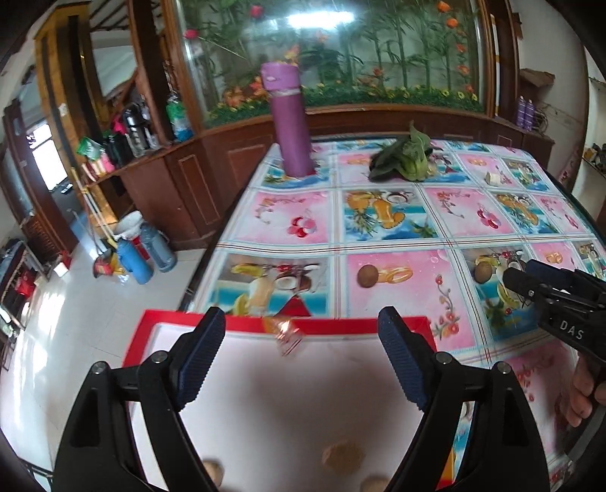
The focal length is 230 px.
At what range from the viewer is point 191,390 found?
66 millimetres

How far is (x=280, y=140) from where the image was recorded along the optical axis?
392 millimetres

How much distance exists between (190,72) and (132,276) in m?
1.463

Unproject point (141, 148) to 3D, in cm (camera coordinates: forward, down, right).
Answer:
(119.4, -68.0, -107.7)

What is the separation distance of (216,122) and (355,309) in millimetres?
1319

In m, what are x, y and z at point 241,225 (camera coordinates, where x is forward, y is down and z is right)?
(0.321, -0.034, -0.083)

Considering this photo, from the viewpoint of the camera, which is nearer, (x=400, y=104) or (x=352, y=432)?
(x=352, y=432)

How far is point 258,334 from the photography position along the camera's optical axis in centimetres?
19.0

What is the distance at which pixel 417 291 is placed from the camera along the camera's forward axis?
0.699 feet

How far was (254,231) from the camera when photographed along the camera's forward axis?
0.314m

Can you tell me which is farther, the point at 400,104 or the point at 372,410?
the point at 400,104

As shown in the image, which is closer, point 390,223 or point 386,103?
point 390,223

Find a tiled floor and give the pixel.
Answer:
(75, 321)

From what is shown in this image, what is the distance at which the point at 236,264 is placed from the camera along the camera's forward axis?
0.269 m

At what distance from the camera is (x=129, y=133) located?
110.5 centimetres

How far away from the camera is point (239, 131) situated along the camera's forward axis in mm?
1111

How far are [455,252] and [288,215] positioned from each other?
237 millimetres

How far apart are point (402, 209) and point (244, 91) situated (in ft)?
3.763
